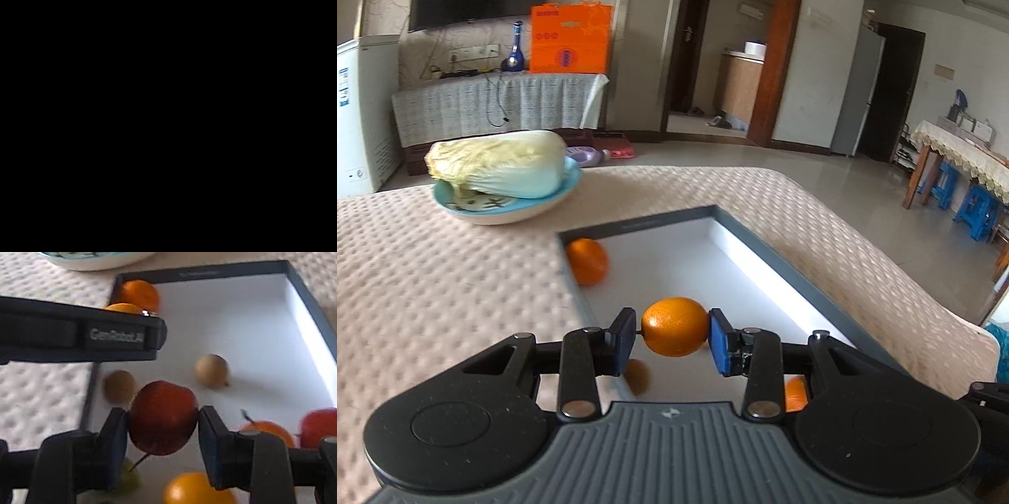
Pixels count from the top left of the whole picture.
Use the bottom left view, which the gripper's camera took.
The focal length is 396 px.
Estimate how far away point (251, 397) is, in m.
0.275
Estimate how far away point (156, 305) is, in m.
0.368
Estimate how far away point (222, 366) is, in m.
0.275
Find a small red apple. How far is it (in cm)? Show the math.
Pixel: (165, 424)
Edge pixels: (130, 410), (194, 430)
Apparent size = sqrt((194 - 130)**2 + (430 - 410)**2) = 67 px
Real size ~ 2.2 cm
Distance = focal length * real size / apparent size = 396 * 2.2 / 67 = 13.0 cm
